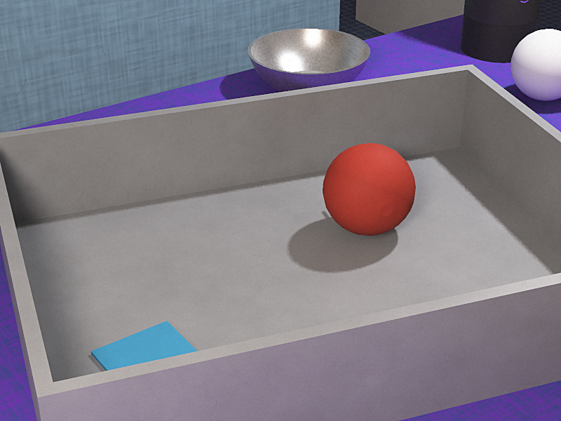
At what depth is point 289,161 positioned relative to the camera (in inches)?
32.67

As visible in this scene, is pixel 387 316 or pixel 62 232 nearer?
pixel 387 316

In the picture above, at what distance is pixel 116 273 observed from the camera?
28.22 inches

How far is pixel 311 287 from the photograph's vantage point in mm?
702

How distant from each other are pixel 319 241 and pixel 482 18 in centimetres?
39.7

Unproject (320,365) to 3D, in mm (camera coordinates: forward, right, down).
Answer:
(550, 21, 84)

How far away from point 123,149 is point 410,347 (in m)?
0.308

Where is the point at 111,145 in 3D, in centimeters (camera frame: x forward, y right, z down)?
(77.0, -12.7, -4.9)

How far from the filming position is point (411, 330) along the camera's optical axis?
22.06 inches

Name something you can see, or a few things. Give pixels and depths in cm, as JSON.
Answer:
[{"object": "bowl", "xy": [308, 57], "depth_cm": 102.6}]

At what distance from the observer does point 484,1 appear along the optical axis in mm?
1024

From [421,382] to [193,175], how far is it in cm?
29.7

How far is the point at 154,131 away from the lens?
77.6cm

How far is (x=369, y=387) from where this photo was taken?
57.1 centimetres

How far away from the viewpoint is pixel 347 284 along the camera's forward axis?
70.5 centimetres

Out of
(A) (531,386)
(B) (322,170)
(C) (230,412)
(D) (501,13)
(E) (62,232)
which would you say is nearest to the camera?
(C) (230,412)

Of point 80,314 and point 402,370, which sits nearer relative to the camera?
point 402,370

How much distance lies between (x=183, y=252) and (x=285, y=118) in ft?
0.477
